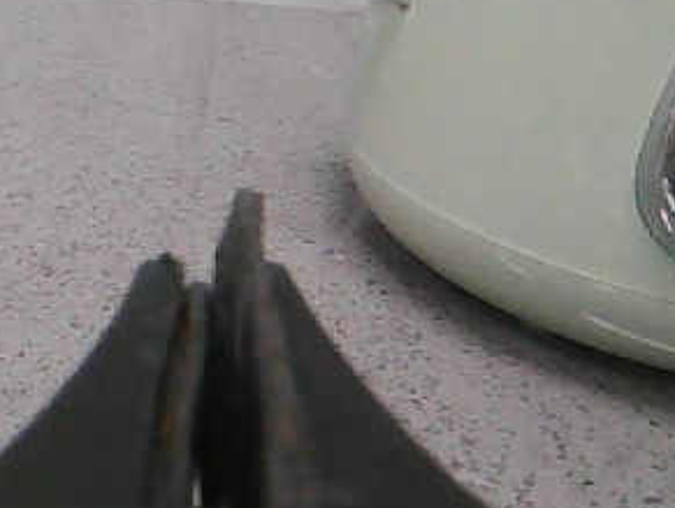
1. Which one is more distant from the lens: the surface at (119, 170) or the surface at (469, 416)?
The surface at (119, 170) is further.
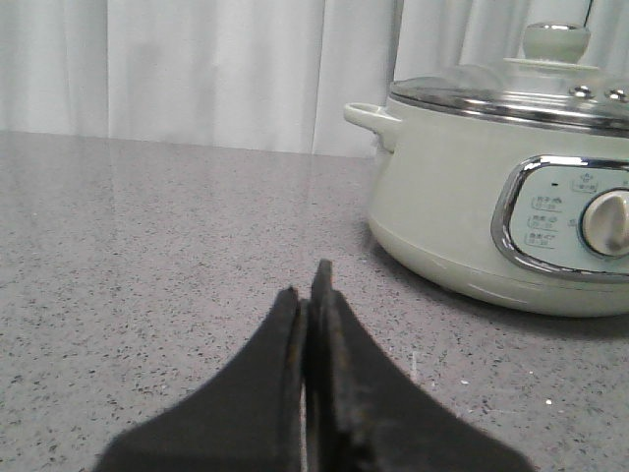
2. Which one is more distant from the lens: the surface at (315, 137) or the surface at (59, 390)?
The surface at (315, 137) is further.
